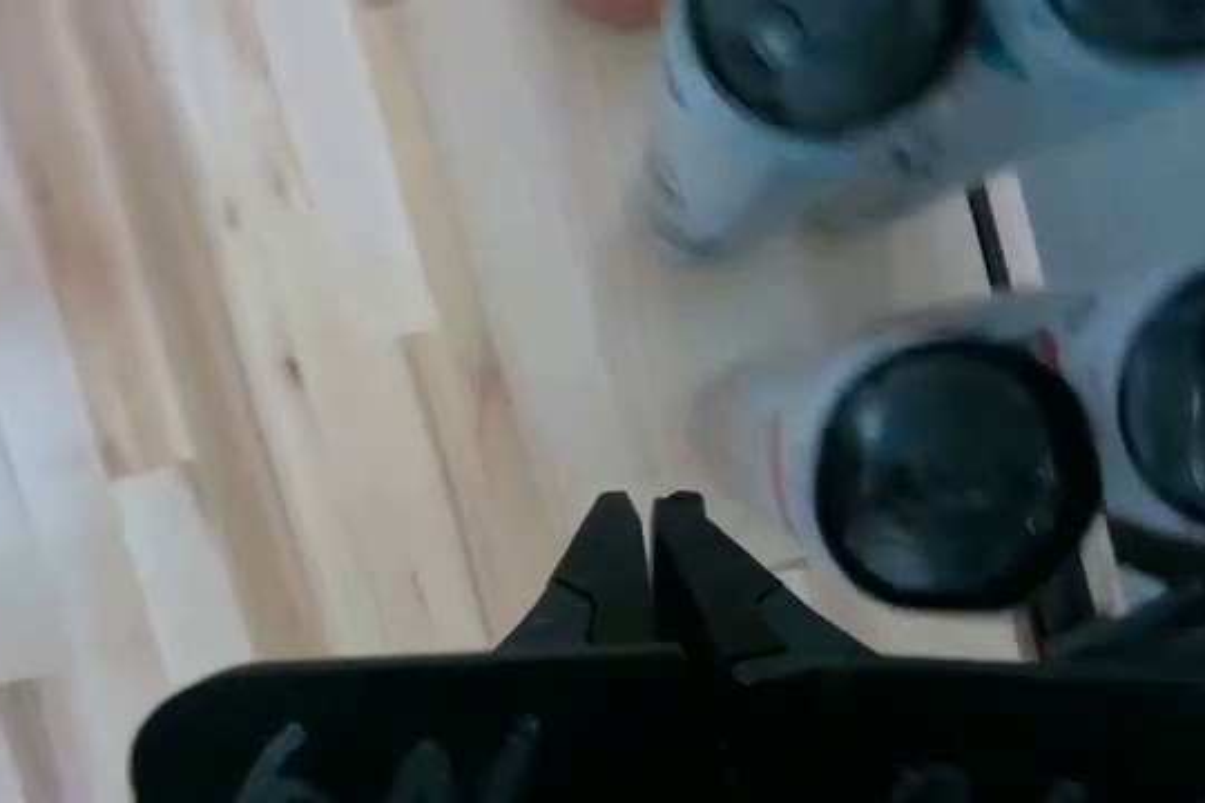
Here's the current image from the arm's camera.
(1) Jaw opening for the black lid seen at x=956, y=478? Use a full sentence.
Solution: For the black lid seen at x=956, y=478, the width is 5.0 centimetres.
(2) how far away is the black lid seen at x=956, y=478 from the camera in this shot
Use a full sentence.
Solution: The camera's distance to the black lid seen at x=956, y=478 comes out to 13.2 centimetres.
